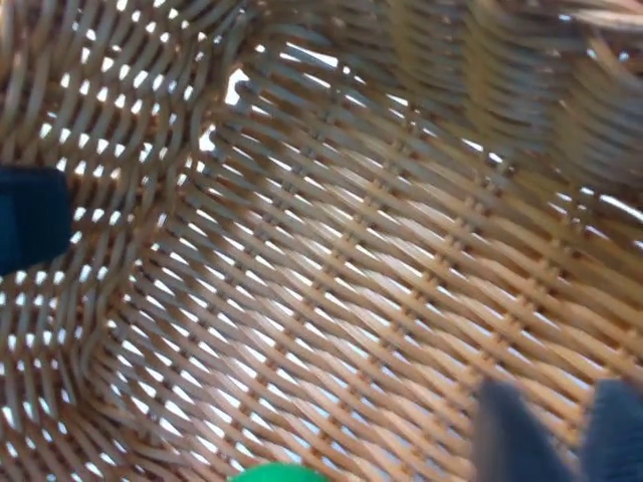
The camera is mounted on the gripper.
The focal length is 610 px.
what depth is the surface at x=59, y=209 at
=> The surface at x=59, y=209 sits about 6.5 in away.
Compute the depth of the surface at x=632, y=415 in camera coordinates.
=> Roughly 4.3 in from the viewpoint.
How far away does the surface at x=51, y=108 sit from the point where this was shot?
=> It's roughly 6.4 in from the lens.
